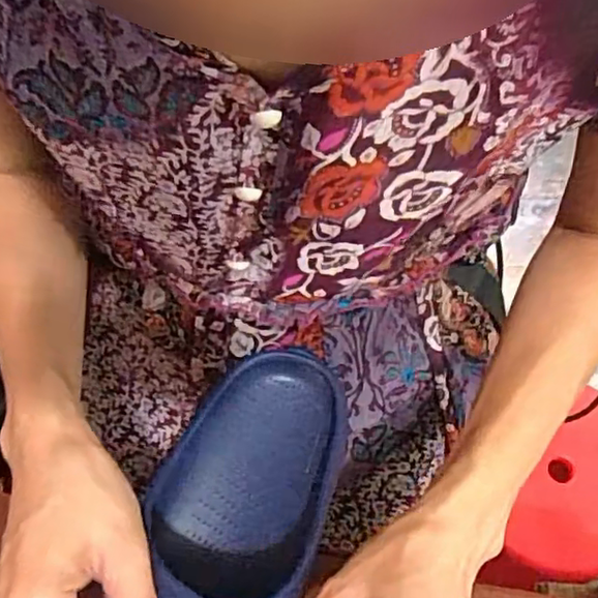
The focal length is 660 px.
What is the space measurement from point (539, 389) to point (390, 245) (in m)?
0.115

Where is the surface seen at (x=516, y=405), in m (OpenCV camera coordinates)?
(0.114, 0.055, 0.339)

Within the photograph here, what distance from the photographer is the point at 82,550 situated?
10.83 inches

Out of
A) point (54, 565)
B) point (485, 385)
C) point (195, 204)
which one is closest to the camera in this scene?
point (54, 565)

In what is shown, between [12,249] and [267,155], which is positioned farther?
[12,249]

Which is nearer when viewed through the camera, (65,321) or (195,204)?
(195,204)

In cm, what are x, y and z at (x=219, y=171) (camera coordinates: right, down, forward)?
(-3.6, -5.8, 30.0)

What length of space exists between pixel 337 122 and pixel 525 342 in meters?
0.179

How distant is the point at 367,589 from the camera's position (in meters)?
0.289

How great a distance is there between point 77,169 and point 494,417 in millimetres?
249

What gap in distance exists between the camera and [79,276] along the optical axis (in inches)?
16.20

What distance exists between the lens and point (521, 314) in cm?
38.9

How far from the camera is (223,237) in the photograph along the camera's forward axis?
1.131 ft

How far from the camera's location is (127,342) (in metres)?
0.514

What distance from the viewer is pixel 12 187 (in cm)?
40.5

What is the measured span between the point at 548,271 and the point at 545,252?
0.017 meters

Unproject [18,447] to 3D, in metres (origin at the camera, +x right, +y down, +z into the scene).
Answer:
(-0.131, 0.069, 0.303)

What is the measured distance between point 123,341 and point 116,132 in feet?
0.803

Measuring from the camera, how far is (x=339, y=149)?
0.275m

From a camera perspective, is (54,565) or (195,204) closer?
(54,565)

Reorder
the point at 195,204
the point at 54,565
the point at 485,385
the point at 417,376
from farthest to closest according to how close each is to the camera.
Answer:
the point at 417,376 → the point at 485,385 → the point at 195,204 → the point at 54,565

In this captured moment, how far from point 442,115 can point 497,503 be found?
0.192m

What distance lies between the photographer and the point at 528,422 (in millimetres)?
342
